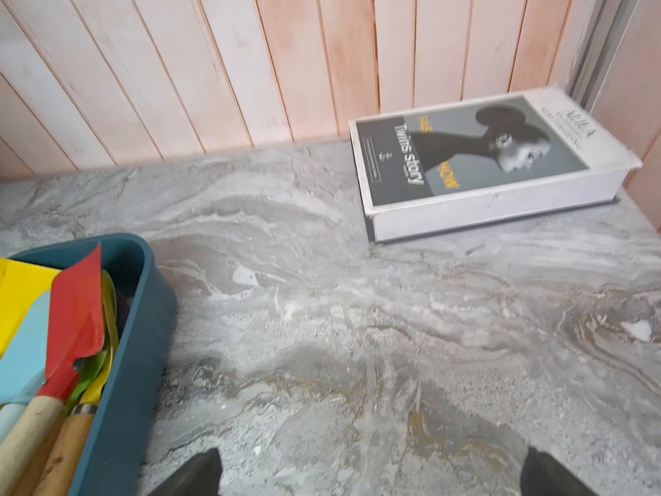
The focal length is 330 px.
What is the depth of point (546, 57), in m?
0.44
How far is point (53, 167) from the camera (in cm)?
51.4
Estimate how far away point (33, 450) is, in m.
0.21
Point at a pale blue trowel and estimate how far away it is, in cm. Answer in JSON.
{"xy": [18, 377], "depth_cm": 25.3}
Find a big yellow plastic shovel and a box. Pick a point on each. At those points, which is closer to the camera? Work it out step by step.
Big yellow plastic shovel: at (5, 287), depth ~ 28.4 cm
Box: at (482, 160), depth ~ 35.0 cm
Compare the depths: 28.4 < 35.0
Closer to the camera: big yellow plastic shovel
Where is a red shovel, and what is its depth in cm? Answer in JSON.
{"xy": [74, 316], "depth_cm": 26.2}
